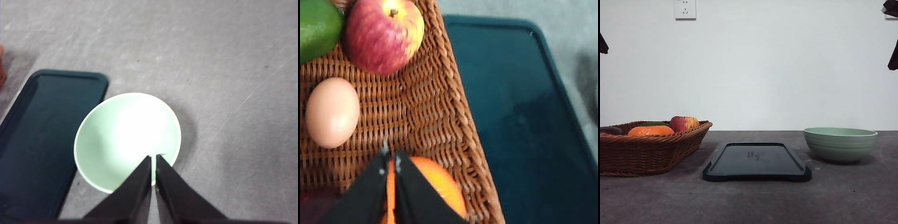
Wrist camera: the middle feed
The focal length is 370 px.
Straight-line distance, the egg at (332,112) to the red-and-yellow apple at (384,31) (inches)? Round it.

About 3 inches.

Find the distance between the red-and-yellow apple at (384,31) and the camera. Measure in inches. Round it.

About 12 inches.

i need the depth for the green avocado-like fruit at (300,28)
Measure in inches. Round it.

About 12 inches.

